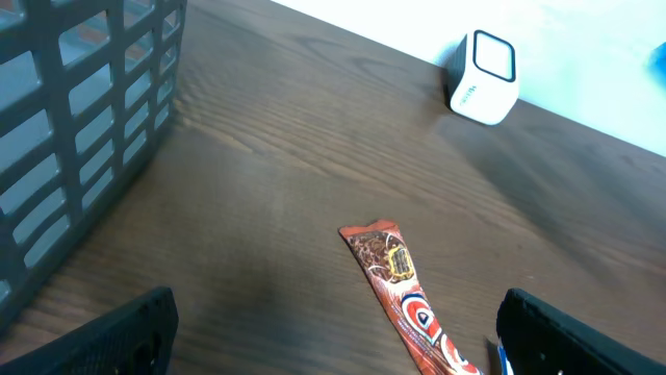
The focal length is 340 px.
Q1. how much distance between gripper fingers and the large grey slatted basket located at x=88, y=50
Use centimeters.
A1. Roughly 13.5 centimeters

